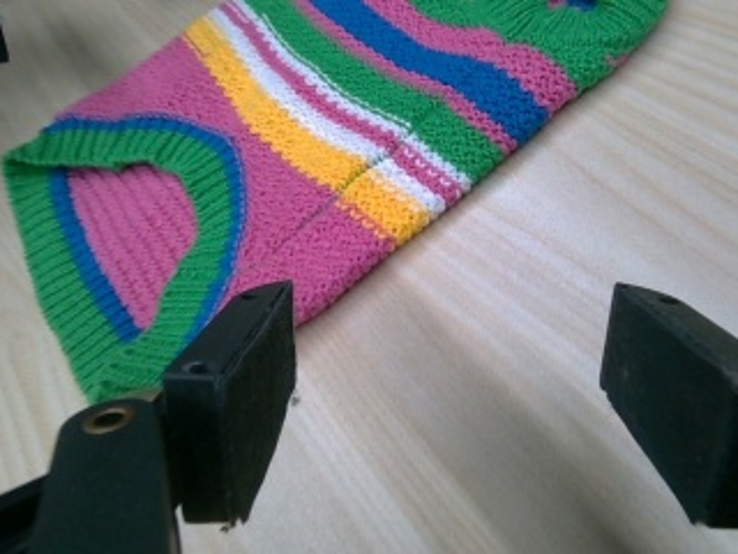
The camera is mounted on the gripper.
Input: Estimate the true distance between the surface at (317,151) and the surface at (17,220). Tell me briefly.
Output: 131mm or so.
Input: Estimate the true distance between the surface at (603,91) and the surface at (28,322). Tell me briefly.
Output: 224mm or so.
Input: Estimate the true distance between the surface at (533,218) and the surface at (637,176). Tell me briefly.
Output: 32mm or so.
